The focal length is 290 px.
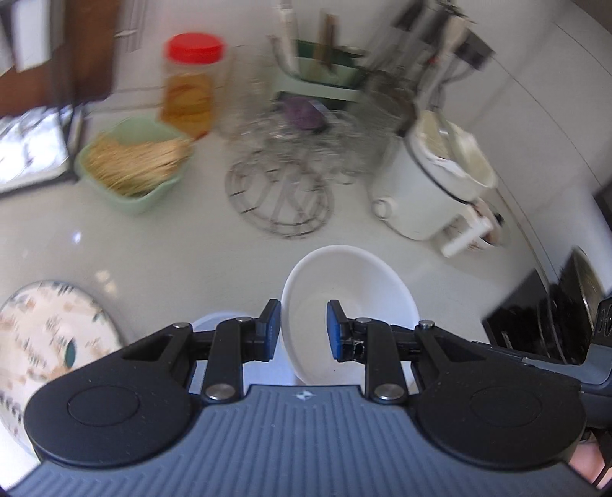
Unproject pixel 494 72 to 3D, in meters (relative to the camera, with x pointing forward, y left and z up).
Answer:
(0.645, -0.599, 0.532)

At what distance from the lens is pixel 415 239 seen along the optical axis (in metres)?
0.498

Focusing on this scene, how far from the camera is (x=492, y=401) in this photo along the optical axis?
48 millimetres

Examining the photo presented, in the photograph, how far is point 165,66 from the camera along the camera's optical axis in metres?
0.318

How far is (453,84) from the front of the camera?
65.8 cm

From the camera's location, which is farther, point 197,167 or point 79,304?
point 197,167

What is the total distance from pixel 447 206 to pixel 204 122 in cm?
41.5

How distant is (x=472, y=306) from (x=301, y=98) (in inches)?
18.85

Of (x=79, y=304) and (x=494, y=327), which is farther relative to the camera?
(x=494, y=327)

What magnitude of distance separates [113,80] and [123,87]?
9.8cm

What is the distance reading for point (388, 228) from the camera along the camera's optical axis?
0.494 m

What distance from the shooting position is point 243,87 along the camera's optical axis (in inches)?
15.09

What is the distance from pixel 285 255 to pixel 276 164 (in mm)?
168

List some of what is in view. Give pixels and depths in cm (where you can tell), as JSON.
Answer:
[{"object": "white electric pot", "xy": [440, 172], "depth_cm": 37.9}, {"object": "red-lidded jar", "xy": [191, 84], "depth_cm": 35.1}, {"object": "wire rack", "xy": [281, 199]}, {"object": "patterned plate", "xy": [46, 337]}, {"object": "pale blue dish", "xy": [271, 374]}, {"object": "dark appliance", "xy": [543, 317], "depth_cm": 48.1}]

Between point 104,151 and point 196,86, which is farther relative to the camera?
point 196,86

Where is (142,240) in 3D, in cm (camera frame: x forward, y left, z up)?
(31.6, 20.3, -0.1)

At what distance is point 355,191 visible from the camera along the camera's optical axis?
1.682ft

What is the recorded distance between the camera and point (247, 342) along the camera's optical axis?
0.321 ft
